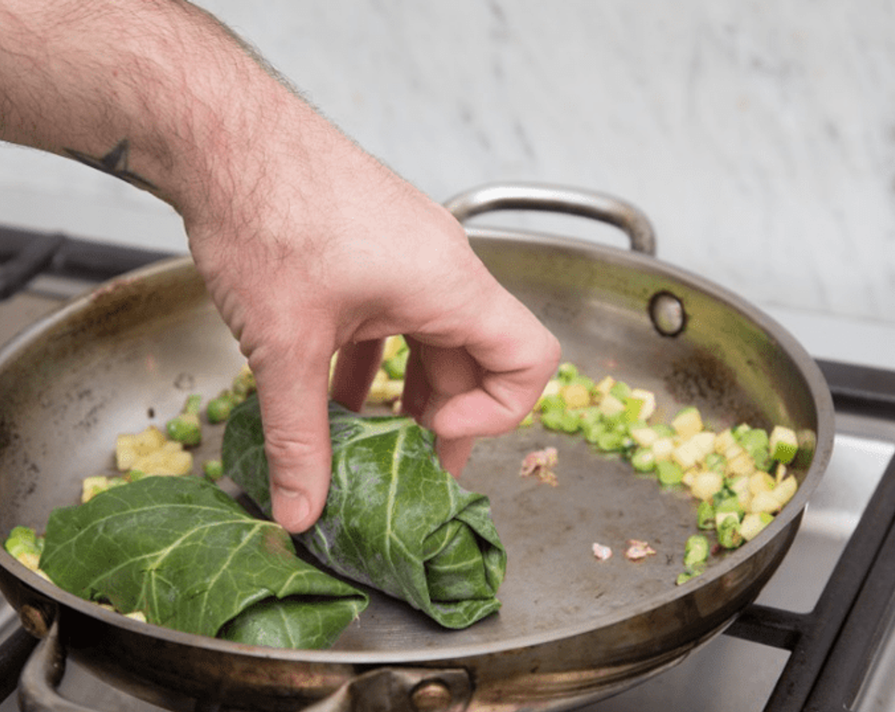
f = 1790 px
which is deeper the rolled collard green leaf seen at column 196, row 565 or the metal pan handle seen at column 557, row 204
The metal pan handle.
Not the pixel distance, the real one: how far is the rolled collard green leaf seen at column 196, row 565 from the stuffed collard wrap seen at column 388, row 512?
7.7 cm.
whats closer to the camera the point at column 140, row 408 or the stuffed collard wrap seen at column 388, row 512
The stuffed collard wrap seen at column 388, row 512.
